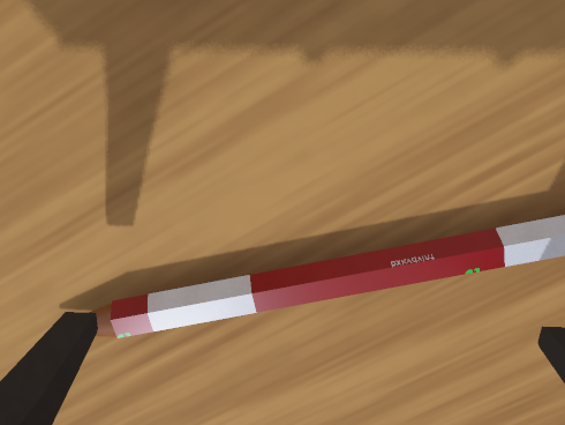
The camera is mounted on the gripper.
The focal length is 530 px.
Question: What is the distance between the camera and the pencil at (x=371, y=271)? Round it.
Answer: 0.11 metres

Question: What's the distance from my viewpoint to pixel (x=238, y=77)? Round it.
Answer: 0.10 metres

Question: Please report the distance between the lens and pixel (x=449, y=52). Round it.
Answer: 0.10 metres

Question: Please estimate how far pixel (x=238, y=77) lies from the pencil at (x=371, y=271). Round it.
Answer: 0.05 metres

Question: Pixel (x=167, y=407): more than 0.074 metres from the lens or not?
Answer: yes

